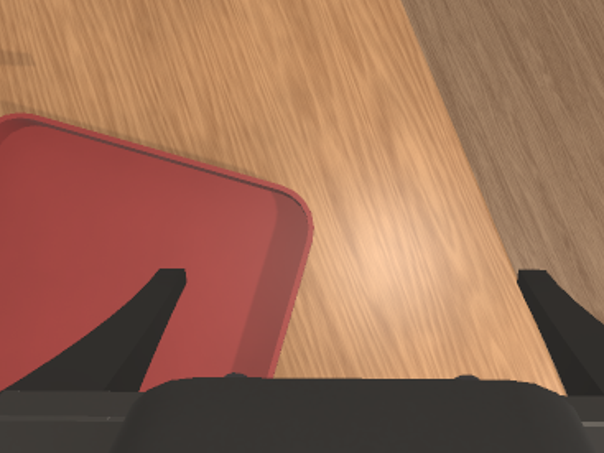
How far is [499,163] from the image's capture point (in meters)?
1.12

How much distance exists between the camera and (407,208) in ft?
0.99

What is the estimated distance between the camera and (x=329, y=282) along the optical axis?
30.0cm

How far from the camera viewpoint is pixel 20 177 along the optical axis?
30.6 cm

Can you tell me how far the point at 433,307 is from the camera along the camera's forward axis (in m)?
0.30

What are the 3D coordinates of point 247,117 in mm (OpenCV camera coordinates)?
(-32, -65, 309)

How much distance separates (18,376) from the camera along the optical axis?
29.7cm

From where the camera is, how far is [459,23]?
3.772 feet

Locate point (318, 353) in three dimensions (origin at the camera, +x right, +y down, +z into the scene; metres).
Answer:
(0.010, 0.070, 0.297)

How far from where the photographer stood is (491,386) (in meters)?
0.07
